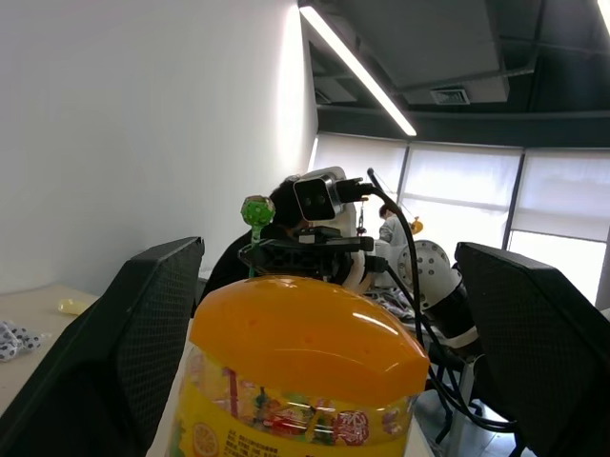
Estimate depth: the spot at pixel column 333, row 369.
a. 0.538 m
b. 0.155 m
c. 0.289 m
b.
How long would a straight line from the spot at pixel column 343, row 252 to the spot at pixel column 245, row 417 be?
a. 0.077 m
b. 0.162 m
b.
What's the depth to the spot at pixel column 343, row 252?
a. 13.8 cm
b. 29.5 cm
b.
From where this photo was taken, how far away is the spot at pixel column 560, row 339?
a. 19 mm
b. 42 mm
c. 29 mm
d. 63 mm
d.
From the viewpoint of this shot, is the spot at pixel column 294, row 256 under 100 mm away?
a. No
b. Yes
a.
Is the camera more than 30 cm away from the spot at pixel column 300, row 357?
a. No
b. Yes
a.
